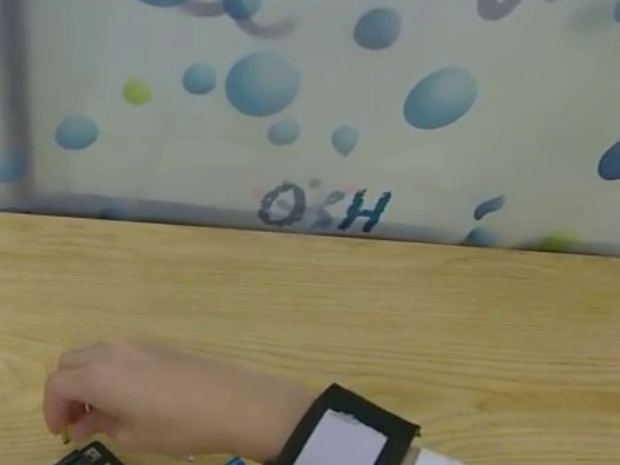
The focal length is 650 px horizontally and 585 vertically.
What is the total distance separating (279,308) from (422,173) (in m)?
0.200

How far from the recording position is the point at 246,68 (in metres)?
0.542

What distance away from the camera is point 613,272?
2.432 ft

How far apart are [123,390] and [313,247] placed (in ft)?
1.168

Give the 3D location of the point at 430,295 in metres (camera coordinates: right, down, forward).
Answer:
(0.108, 0.067, 0.640)

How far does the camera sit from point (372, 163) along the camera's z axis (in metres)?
0.635

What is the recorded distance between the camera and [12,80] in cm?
48.3

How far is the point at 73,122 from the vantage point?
0.533 metres

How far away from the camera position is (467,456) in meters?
0.520

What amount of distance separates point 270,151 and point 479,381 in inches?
11.12

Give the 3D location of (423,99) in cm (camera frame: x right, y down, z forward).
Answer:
(8.9, -12.1, 59.7)

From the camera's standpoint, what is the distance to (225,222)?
655 mm

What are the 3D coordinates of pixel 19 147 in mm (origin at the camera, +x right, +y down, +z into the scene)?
(-244, -81, 525)

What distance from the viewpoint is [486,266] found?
2.290 feet

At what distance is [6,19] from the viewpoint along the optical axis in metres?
0.451
